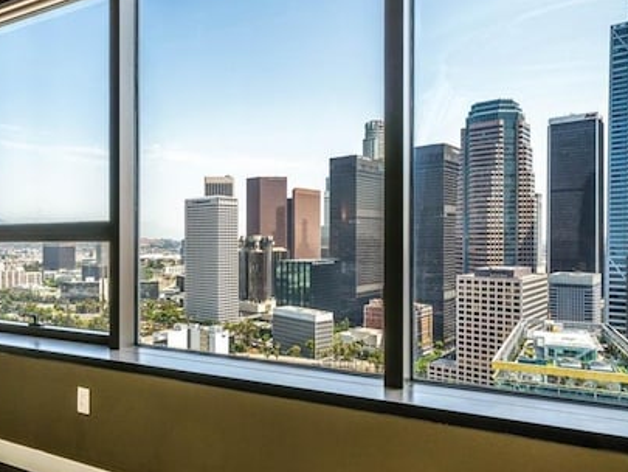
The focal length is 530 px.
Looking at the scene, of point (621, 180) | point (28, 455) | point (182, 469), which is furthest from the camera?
point (28, 455)

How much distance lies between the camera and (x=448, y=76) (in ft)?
6.19

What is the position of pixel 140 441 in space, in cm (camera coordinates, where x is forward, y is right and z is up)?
(217, -72, -85)

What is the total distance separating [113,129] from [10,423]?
5.00 feet

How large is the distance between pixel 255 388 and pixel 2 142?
2.16 meters

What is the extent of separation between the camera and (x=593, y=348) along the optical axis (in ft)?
5.56

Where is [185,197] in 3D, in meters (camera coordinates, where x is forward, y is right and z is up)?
(2.40, -0.59, 0.17)

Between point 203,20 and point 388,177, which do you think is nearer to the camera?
point 388,177

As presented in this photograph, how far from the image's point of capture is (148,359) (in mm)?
2244

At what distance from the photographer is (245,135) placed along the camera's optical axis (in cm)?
227

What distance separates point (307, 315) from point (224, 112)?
95 centimetres

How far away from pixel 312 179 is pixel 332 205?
0.14 m

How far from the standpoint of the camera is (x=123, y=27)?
8.04ft

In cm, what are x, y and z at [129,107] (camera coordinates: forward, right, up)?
(249, -88, 61)

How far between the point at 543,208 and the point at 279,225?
3.18 feet

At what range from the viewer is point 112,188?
2460 mm

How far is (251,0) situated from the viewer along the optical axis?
2255 millimetres

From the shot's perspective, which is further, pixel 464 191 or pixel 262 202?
pixel 262 202

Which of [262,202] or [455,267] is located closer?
[455,267]

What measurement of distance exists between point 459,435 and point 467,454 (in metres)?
0.05

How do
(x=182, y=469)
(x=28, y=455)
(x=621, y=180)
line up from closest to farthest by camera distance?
(x=621, y=180), (x=182, y=469), (x=28, y=455)

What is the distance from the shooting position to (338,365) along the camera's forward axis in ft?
6.71

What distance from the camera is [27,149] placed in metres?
2.84
